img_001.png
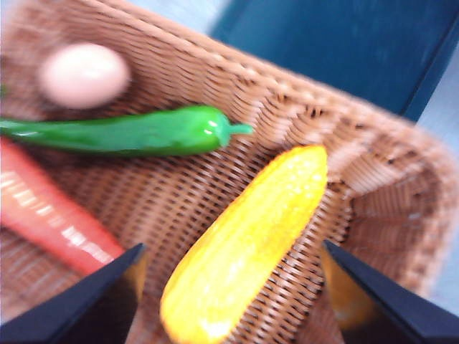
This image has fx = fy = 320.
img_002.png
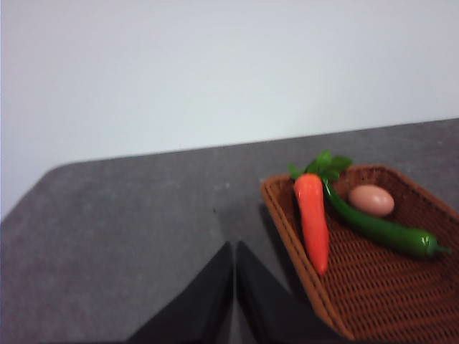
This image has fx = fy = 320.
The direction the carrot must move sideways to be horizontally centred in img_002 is left.
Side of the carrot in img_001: left.
